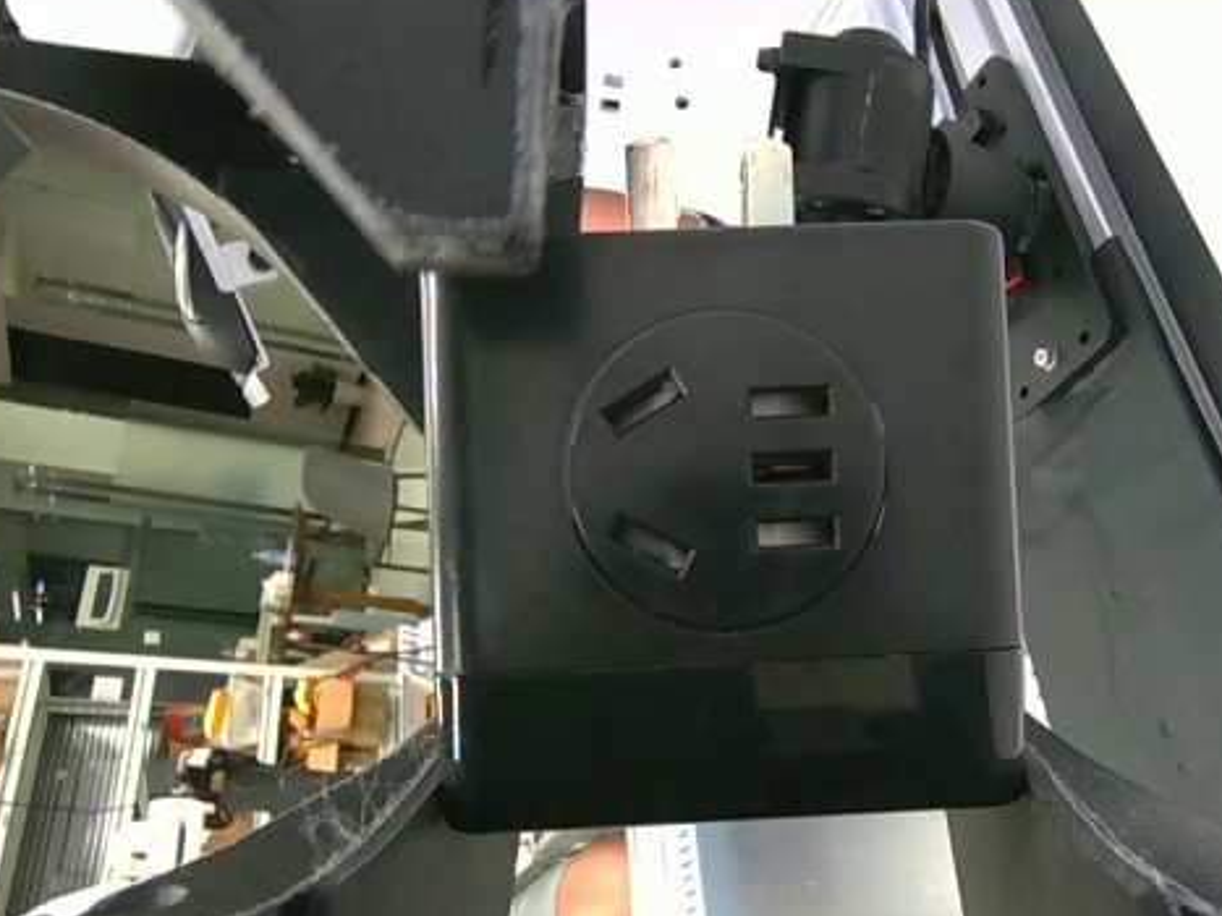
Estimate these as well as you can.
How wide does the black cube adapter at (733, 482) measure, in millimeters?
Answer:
56 mm wide.
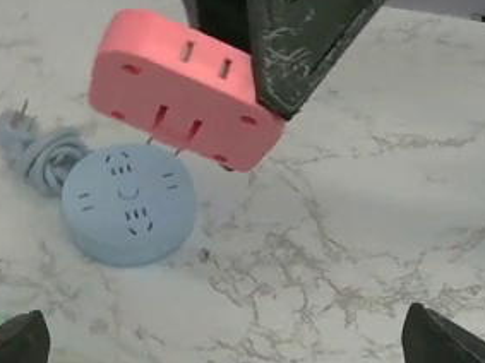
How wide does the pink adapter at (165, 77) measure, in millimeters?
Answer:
64 mm wide.
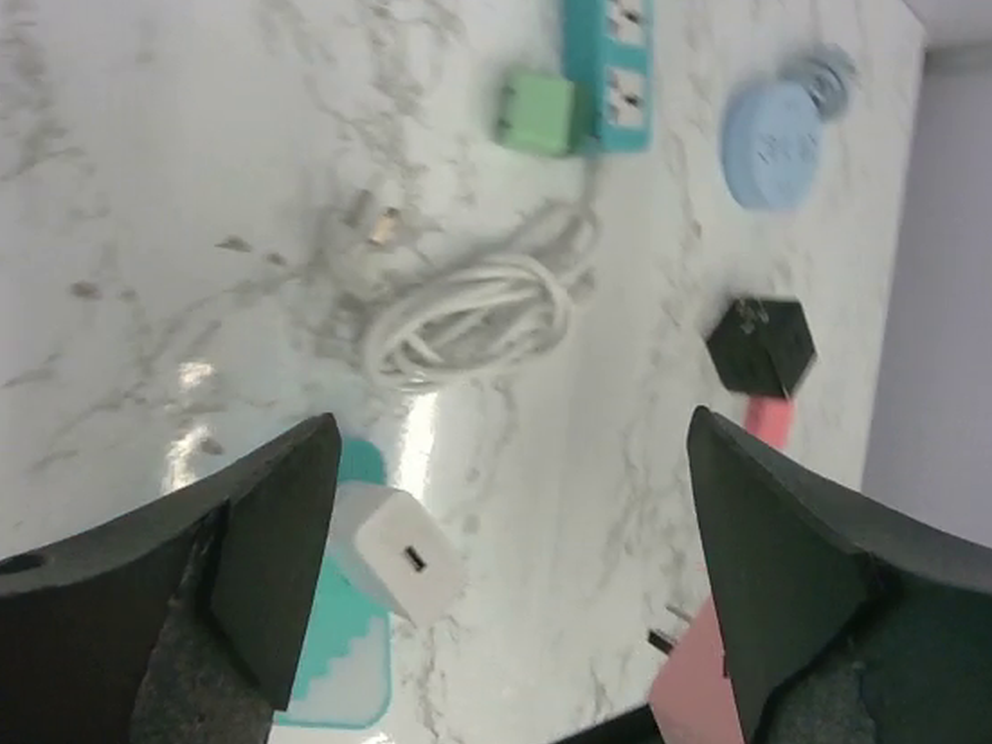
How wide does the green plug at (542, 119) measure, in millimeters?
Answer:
49 mm wide.
